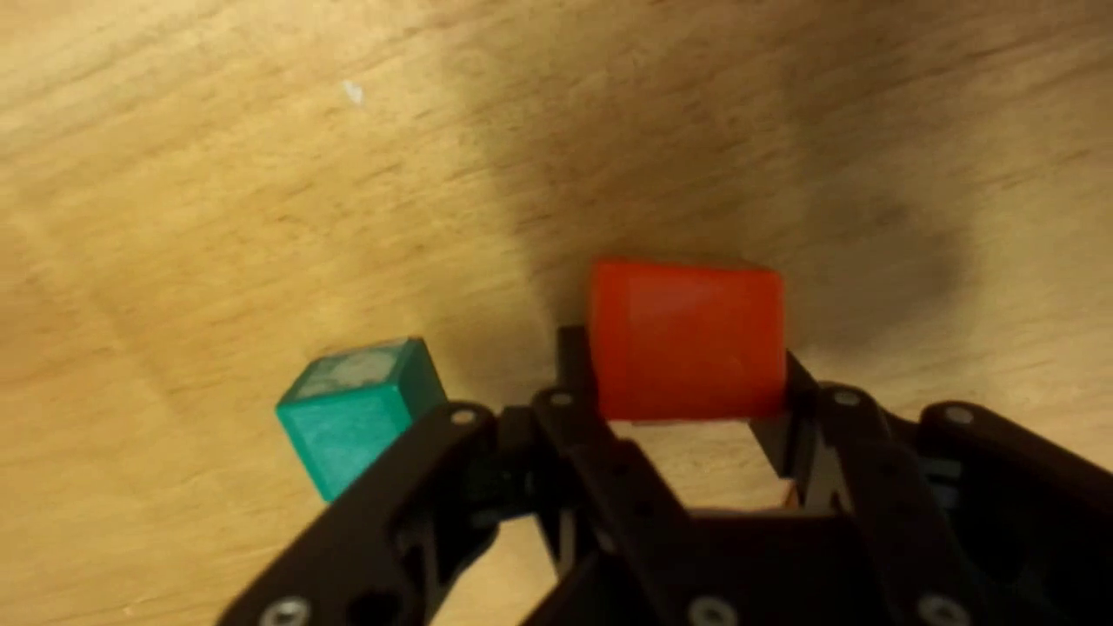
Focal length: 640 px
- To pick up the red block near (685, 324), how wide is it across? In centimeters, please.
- That'd be about 4.1 cm.
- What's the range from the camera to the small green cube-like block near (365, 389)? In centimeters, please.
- About 15.5 cm.
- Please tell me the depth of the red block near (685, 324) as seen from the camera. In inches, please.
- Roughly 5.3 in from the viewpoint.
